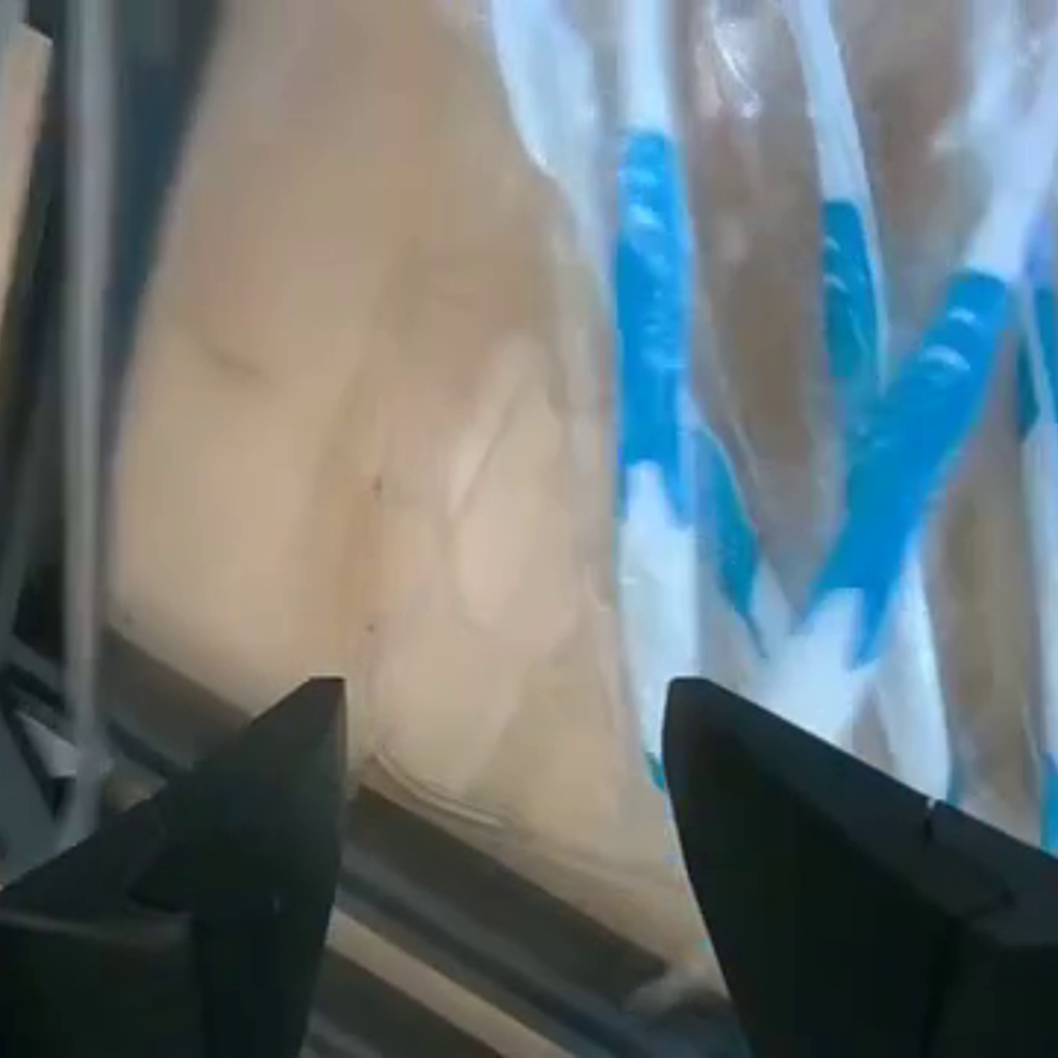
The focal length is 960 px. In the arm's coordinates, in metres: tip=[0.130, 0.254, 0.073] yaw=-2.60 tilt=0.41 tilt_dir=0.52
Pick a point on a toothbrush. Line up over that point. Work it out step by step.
Toothbrush: at (909, 700)
Spot straight below the gripper: (655, 518)
Error right in the picture ≈ 0.046 m
Error up in the picture ≈ -0.031 m
Picture right, in the arm's axes = (cos(yaw), sin(yaw)) = (cos(-2.60), sin(-2.60)) = (-0.857, -0.516)
Picture up, in the arm's axes = (-sin(yaw), cos(yaw)) = (0.516, -0.857)
Move = error right × picture right + error up × picture up = 0.046 × (-0.857, -0.516) + (-0.031) × (0.516, -0.857) = (-0.055, 0.003) m
New position = tip + move = (0.130, 0.254) + (-0.055, 0.003) = (0.075, 0.257) m
Length of the move = √((-0.055)² + 0.003²) = 0.055 m
Already lined up (within 0.02 m)? 0.055 ≥ 0.02, so no
